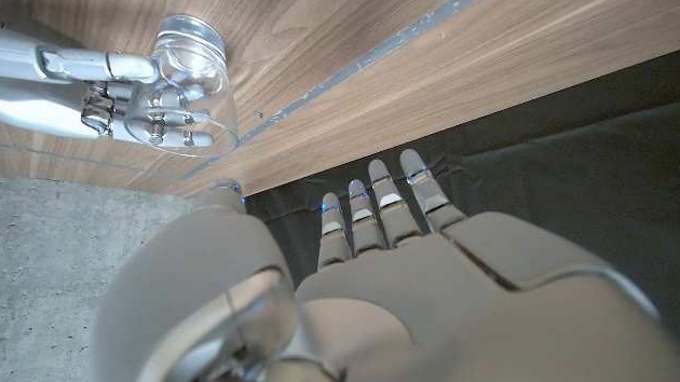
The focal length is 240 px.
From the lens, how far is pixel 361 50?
0.952 ft

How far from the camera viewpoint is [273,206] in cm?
79.5

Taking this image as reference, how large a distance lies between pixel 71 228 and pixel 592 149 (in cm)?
110.8

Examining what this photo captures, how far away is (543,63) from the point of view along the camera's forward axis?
0.338 metres

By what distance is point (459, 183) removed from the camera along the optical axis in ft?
1.413

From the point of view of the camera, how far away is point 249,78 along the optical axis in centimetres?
31.4

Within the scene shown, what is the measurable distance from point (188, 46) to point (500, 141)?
1.511 ft

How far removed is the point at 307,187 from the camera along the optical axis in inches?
27.54

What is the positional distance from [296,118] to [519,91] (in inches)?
14.26

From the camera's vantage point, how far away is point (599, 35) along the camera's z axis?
30.2 cm

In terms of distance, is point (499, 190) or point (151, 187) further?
point (151, 187)

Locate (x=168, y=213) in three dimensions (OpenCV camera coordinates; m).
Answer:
(-0.581, 0.070, 0.800)

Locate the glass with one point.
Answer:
(189,82)

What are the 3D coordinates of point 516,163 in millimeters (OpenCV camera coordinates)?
(279, -40, 388)

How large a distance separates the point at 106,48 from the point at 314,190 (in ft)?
1.566

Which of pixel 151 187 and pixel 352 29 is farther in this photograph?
pixel 151 187

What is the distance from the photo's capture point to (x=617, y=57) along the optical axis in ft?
1.119

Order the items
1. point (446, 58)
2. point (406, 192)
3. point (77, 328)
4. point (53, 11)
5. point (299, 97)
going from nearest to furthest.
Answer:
1. point (53, 11)
2. point (446, 58)
3. point (299, 97)
4. point (406, 192)
5. point (77, 328)
